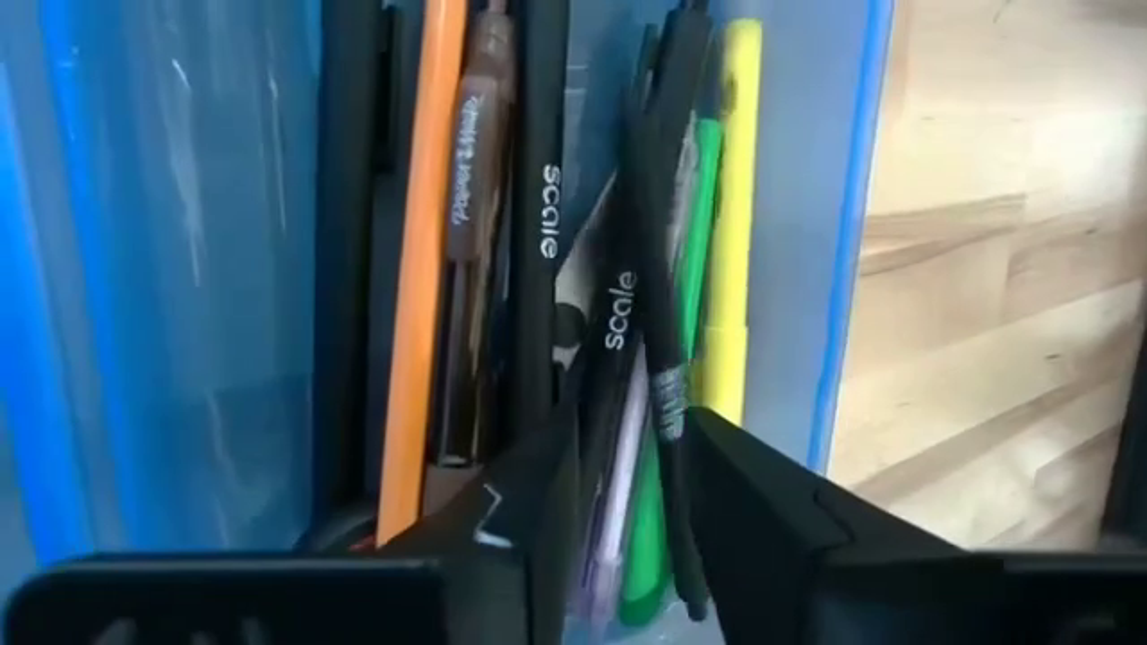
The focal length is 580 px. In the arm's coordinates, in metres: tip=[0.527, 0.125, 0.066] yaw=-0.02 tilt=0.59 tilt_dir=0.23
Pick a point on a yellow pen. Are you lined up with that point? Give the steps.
Yellow pen: pixel (726, 307)
Spot straight below the gripper: (552, 389)
Offset right in the image ≈ 0.049 m
Offset up in the image ≈ 0.016 m
Image right, in the arm's axes = (cos(yaw), sin(yaw)) = (cos(-0.02), sin(-0.02)) = (1.000, -0.020)
Image up, in the arm's axes = (-sin(yaw), cos(yaw)) = (0.020, 1.000)
Move = offset right × image right + offset up × image up = 0.049 × (1.000, -0.020) + 0.016 × (0.020, 1.000) = (0.049, 0.015) m
Goal = tip + move = (0.527, 0.125) + (0.049, 0.015) = (0.576, 0.140) m
Length of the move = √(0.049² + 0.015²) = 0.051 m
Lined up (within 0.02 m)? 0.051 ≥ 0.02, so no
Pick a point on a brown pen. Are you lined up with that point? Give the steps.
Brown pen: pixel (463, 393)
Spot straight below the gripper: (552, 389)
Offset right in the image ≈ -0.021 m
Offset up in the image ≈ 0.004 m
Image right, in the arm's axes = (cos(yaw), sin(yaw)) = (cos(-0.02), sin(-0.02)) = (1.000, -0.020)
Image up, in the arm's axes = (-sin(yaw), cos(yaw)) = (0.020, 1.000)
Move = offset right × image right + offset up × image up = -0.021 × (1.000, -0.020) + 0.004 × (0.020, 1.000) = (-0.021, 0.004) m
Goal = tip + move = (0.527, 0.125) + (-0.021, 0.004) = (0.506, 0.129) m
Length of the move = √((-0.021)² + 0.004²) = 0.021 m
Lined up (within 0.02 m)? 0.021 ≥ 0.02, so no
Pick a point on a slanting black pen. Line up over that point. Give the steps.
Slanting black pen: pixel (547, 36)
Spot straight below the gripper: (552, 389)
Offset right in the image ≈ 0.002 m
Offset up in the image ≈ 0.077 m
Image right, in the arm's axes = (cos(yaw), sin(yaw)) = (cos(-0.02), sin(-0.02)) = (1.000, -0.020)
Image up, in the arm's axes = (-sin(yaw), cos(yaw)) = (0.020, 1.000)
Move = offset right × image right + offset up × image up = 0.002 × (1.000, -0.020) + 0.077 × (0.020, 1.000) = (0.004, 0.077) m
Goal = tip + move = (0.527, 0.125) + (0.004, 0.077) = (0.531, 0.202) m
Length of the move = √(0.004² + 0.077²) = 0.077 m
Already lined up (within 0.02 m)? 0.077 ≥ 0.02, so no
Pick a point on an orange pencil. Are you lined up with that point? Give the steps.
Orange pencil: pixel (443, 27)
Spot straight below the gripper: (552, 389)
Offset right in the image ≈ -0.019 m
Offset up in the image ≈ 0.077 m
Image right, in the arm's axes = (cos(yaw), sin(yaw)) = (cos(-0.02), sin(-0.02)) = (1.000, -0.020)
Image up, in the arm's axes = (-sin(yaw), cos(yaw)) = (0.020, 1.000)
Move = offset right × image right + offset up × image up = -0.019 × (1.000, -0.020) + 0.077 × (0.020, 1.000) = (-0.017, 0.077) m
Goal = tip + move = (0.527, 0.125) + (-0.017, 0.077) = (0.510, 0.202) m
Length of the move = √((-0.017)² + 0.077²) = 0.079 m
Lined up (within 0.02 m)? 0.079 ≥ 0.02, so no
